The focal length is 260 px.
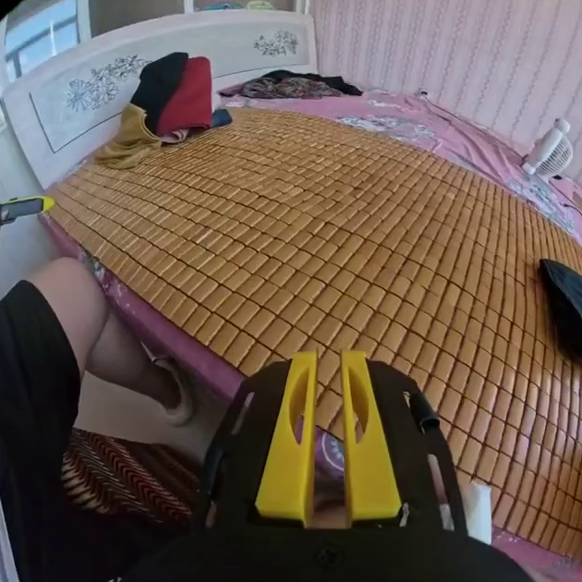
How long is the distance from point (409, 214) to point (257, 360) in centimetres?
37.7

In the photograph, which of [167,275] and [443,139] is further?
[443,139]

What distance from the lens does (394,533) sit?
0.112 ft

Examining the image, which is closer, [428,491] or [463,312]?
[428,491]

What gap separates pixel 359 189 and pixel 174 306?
0.397 m

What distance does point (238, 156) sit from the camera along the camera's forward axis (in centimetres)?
60.2

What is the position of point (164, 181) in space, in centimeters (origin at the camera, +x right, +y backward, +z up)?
(-29.0, -54.9, 25.9)

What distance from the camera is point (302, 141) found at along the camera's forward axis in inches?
26.05

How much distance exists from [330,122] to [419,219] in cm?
58.3

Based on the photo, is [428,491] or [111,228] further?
[111,228]

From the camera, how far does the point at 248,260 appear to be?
369 mm

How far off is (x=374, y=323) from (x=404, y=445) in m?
0.242

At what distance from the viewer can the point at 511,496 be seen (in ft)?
0.484

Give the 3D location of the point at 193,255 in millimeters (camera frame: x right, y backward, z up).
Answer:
(-145, -380, 57)

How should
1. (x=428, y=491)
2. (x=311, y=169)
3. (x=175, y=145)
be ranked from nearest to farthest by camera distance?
(x=428, y=491), (x=311, y=169), (x=175, y=145)

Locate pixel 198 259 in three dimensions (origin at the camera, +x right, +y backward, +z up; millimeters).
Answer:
(-135, -373, 50)

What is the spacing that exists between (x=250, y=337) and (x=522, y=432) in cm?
35.0

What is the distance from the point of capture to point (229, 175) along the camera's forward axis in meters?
0.534

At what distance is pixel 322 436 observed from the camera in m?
0.224

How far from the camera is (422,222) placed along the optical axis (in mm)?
430

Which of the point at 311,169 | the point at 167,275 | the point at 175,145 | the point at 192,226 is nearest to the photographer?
the point at 167,275

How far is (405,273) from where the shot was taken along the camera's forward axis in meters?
0.343

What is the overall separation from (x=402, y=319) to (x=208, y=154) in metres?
0.619
